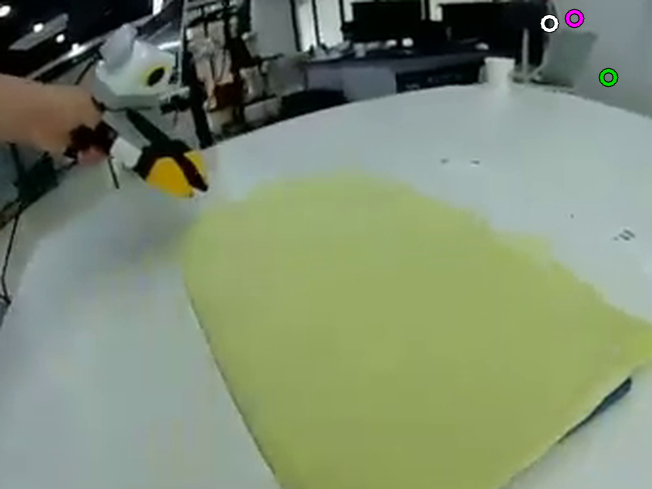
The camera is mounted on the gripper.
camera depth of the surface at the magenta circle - 1896 millimeters
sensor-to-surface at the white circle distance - 2021 millimeters
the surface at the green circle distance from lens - 1890 millimeters
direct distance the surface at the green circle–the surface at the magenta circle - 441 millimeters
